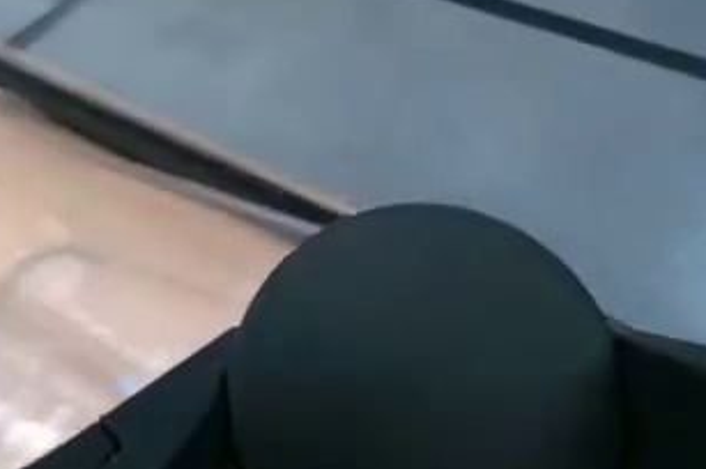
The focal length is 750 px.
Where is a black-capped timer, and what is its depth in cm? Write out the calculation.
Pixel: (424, 408)
Endpoints: (231, 411), (619, 411)
Span in pixels = 619 - 231 = 388 px
Real span ≈ 4.4 cm
Depth = focal length * real span / span in pixels = 750 * 4.4 / 388 = 8.5 cm
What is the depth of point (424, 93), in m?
1.692
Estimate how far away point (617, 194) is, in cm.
148.7
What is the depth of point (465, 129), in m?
1.622
